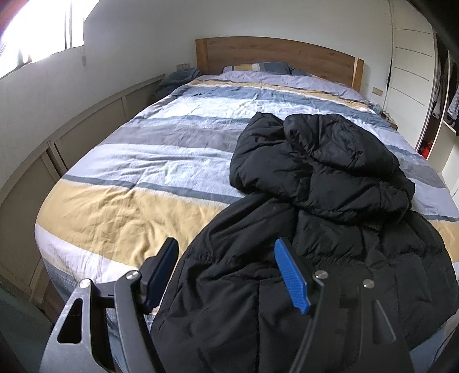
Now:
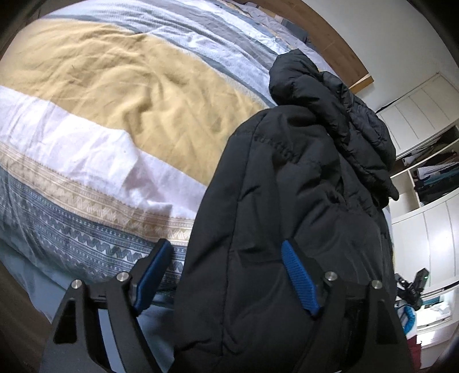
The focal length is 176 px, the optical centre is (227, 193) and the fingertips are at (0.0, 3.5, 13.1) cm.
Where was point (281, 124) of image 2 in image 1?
[205, 239]
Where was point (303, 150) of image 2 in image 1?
[226, 249]
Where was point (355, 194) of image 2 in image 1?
[308, 255]
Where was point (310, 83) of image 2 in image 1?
[254, 161]
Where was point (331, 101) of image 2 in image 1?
[273, 169]
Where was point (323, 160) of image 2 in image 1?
[242, 250]
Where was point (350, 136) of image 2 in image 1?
[309, 187]
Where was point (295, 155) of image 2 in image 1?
[216, 257]
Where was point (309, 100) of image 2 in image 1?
[253, 183]
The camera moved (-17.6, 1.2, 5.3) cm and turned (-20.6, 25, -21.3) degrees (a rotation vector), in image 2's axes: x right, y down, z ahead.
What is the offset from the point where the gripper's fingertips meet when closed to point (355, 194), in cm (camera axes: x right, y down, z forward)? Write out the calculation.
In image 1: (308, 255)
Lens distortion: too large to triangulate
Estimated depth: about 18.0 cm
Right of the camera: about 16.1 cm
Down from the camera: about 0.2 cm
Offset = (right, down, depth) - fingertips = (16.1, 0.2, 18.0) - (0.0, 3.5, 13.1) = (16.1, -3.3, 4.9) cm
Between the fingers? no
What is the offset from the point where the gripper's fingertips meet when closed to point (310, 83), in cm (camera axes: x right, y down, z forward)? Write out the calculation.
In image 1: (254, 161)
Lens distortion: too large to triangulate
Estimated depth: about 21.8 cm
Right of the camera: about 13.2 cm
Down from the camera: about -17.7 cm
Offset = (right, down, depth) - fingertips = (13.2, -17.7, 21.8) - (0.0, 3.5, 13.1) = (13.2, -21.2, 8.7) cm
Between the fingers? no
